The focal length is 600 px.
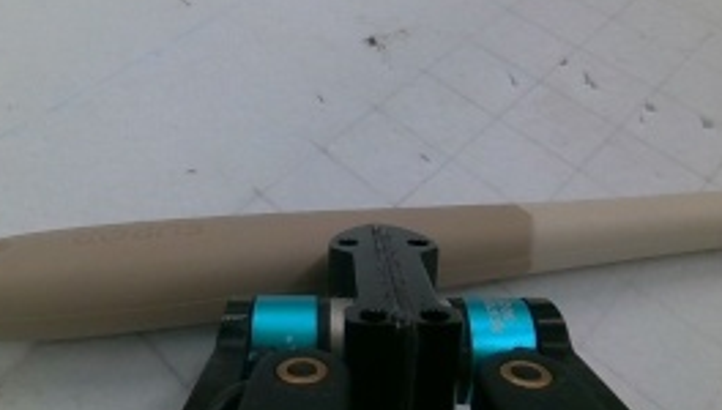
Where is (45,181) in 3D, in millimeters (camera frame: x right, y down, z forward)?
(-73, -5, 132)

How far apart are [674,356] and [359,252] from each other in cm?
7.0

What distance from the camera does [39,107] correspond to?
147 mm

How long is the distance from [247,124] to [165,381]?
6.7cm

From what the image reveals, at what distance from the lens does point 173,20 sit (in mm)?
171

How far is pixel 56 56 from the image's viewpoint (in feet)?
0.521

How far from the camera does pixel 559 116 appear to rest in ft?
0.515

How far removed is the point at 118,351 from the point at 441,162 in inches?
3.28

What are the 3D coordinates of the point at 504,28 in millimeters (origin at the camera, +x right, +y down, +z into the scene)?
(41, -50, 178)

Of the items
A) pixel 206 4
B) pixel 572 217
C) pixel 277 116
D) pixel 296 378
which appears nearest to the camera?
pixel 296 378

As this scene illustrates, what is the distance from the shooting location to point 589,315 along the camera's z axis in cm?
12.2

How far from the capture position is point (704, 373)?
0.116m

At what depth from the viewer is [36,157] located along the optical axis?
137mm

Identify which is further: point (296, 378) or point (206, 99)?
point (206, 99)

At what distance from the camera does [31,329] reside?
0.101 meters

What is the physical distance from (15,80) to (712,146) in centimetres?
17.8

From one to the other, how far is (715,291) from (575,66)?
71mm

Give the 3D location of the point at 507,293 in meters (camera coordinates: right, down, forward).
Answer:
(0.026, 0.016, 0.110)

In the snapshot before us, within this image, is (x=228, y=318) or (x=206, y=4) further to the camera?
(x=206, y=4)

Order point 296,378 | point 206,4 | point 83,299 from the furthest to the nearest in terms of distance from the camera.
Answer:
1. point 206,4
2. point 83,299
3. point 296,378

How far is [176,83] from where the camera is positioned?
155 millimetres

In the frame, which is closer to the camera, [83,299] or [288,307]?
[288,307]

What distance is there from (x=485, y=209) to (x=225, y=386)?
58 millimetres
